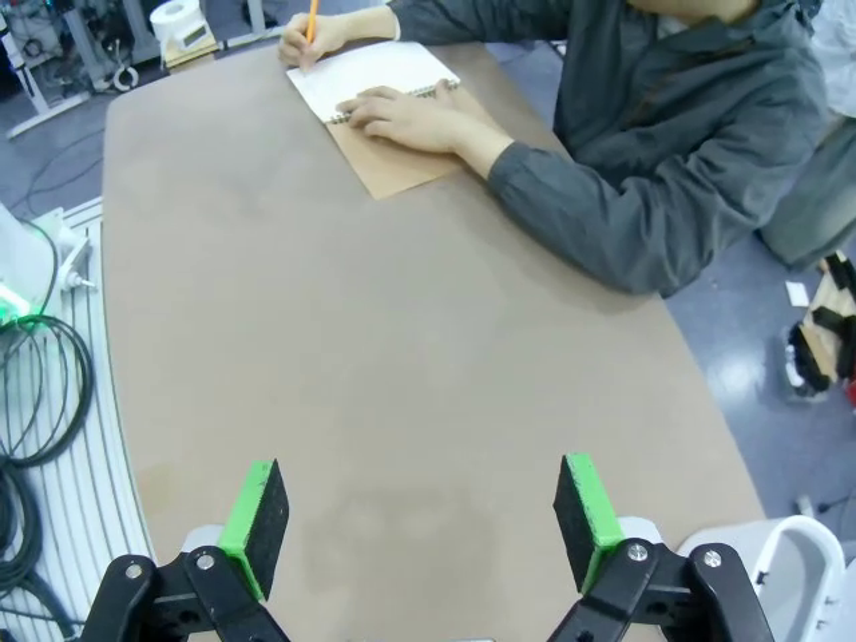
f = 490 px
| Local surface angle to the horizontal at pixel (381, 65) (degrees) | 1 deg |
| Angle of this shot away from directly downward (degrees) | 25 deg |
